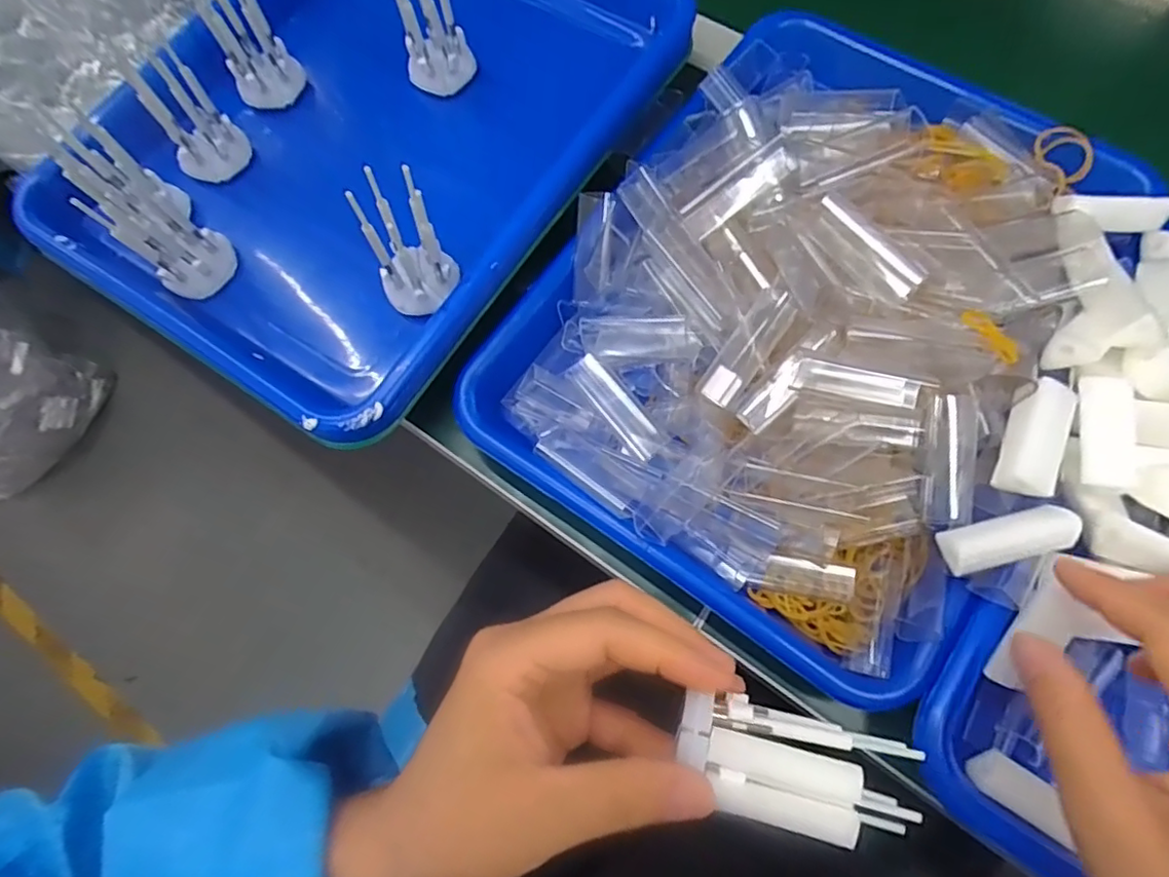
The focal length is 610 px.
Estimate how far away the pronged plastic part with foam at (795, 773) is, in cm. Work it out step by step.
Opposite edges: (676, 741), (922, 815)
Real size: about 8.1 cm
Apparent size = sqrt((922 - 676)^2 + (815 - 741)^2) = 257 px
Depth = focal length * real size / apparent size = 610 * 8.1 / 257 = 19.2 cm
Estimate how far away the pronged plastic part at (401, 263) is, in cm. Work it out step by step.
Opposite edges: (363, 166), (436, 311)
Real size: about 7.7 cm
Apparent size = sqrt((436 - 363)^2 + (311 - 166)^2) = 162 px
Depth = focal length * real size / apparent size = 610 * 7.7 / 162 = 29.0 cm
